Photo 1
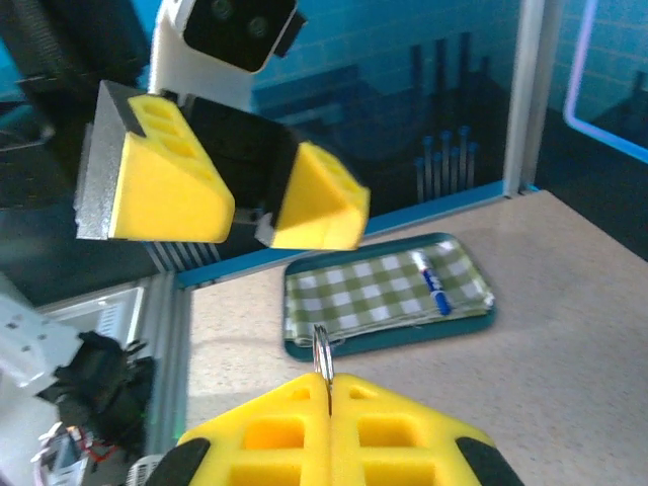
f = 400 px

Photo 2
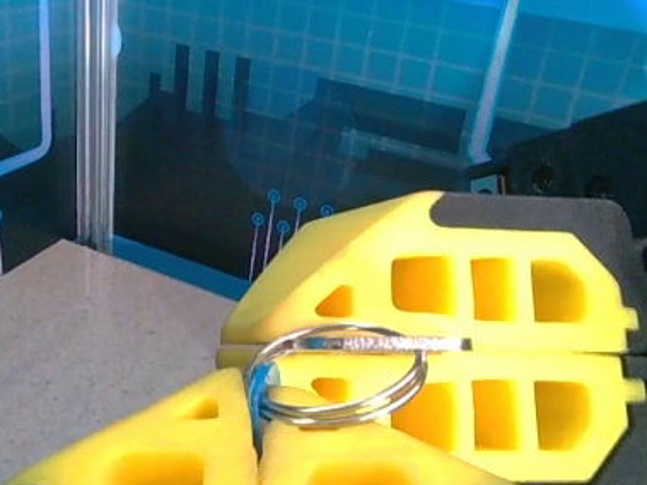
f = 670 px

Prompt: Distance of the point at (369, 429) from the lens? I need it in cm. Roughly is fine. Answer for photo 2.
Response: 8 centimetres

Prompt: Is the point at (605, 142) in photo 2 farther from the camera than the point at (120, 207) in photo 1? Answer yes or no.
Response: Yes

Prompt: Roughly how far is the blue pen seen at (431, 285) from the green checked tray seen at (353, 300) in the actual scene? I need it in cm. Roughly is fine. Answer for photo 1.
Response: 12 centimetres

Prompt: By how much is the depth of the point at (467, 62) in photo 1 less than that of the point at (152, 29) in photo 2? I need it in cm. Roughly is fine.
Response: 14 centimetres

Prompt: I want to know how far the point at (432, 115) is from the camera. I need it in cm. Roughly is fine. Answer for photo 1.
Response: 72 centimetres

